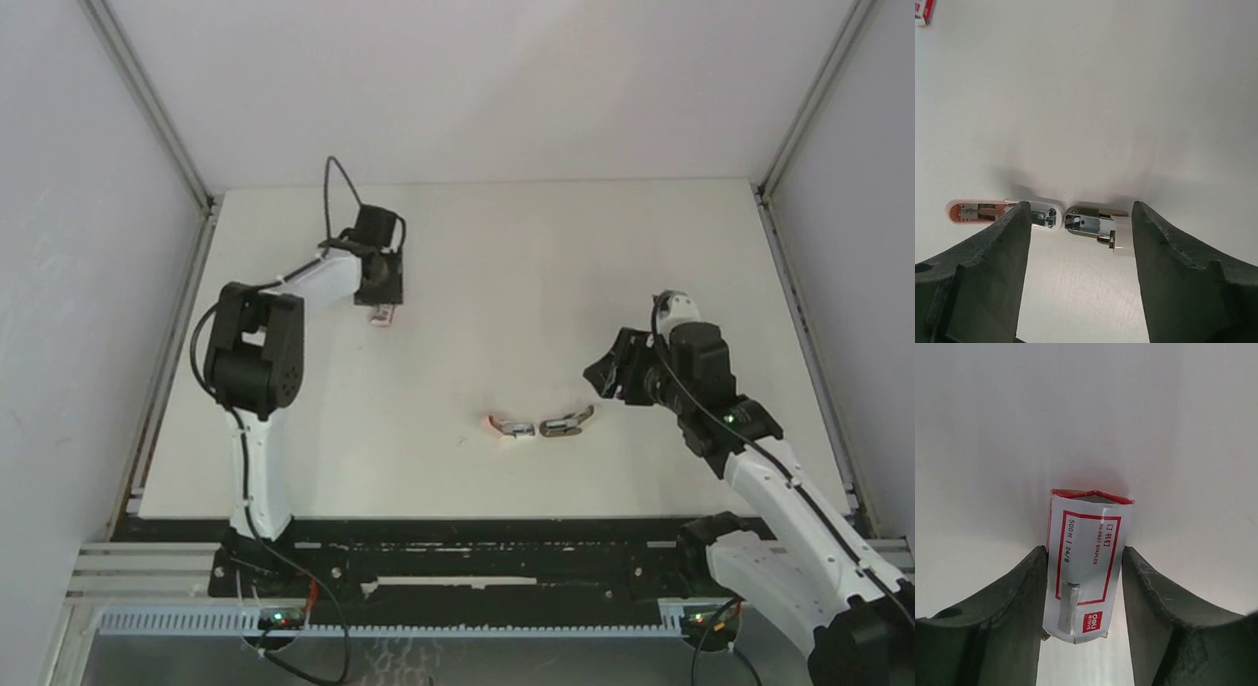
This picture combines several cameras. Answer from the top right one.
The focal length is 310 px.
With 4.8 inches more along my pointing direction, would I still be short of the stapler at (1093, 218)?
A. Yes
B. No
B
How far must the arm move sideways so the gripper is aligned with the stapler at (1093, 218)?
10 millimetres right
